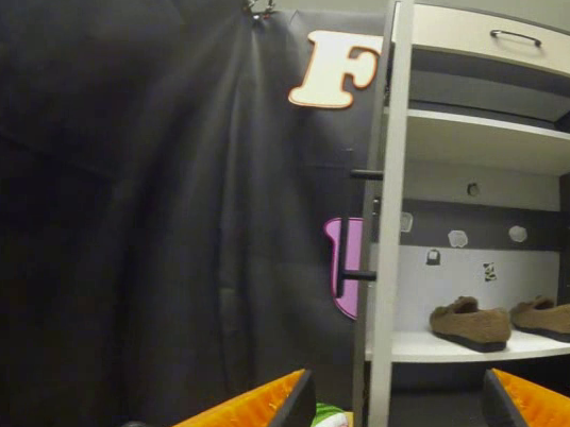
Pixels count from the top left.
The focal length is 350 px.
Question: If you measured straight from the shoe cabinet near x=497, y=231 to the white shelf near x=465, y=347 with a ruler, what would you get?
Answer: about 0.366m

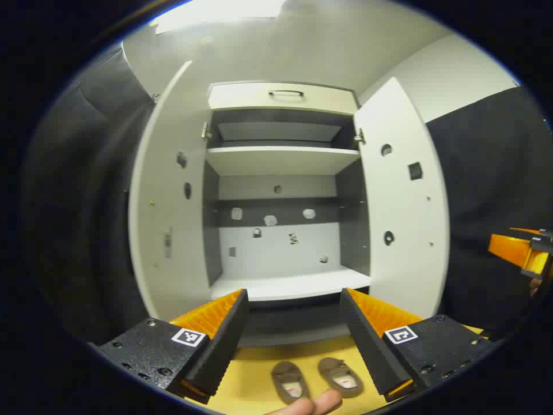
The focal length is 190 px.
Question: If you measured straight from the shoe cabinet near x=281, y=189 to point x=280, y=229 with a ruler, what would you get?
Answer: about 0.180m

